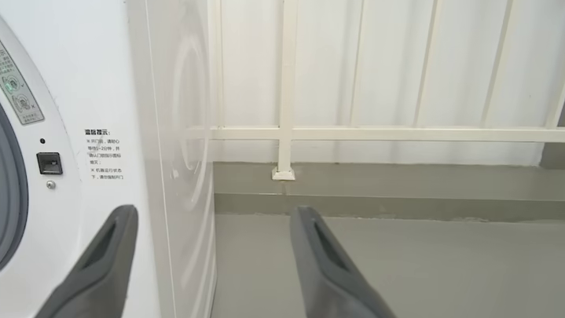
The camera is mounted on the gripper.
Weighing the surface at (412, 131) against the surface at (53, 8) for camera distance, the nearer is the surface at (53, 8).
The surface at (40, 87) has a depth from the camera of 0.313 meters.
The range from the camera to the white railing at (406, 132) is 1.376 meters.
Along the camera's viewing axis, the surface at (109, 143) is 0.316 meters out.
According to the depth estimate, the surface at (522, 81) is 1.506 meters from the camera.
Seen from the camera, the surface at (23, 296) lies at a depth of 0.391 meters.
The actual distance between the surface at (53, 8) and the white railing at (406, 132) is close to 1.237 meters.
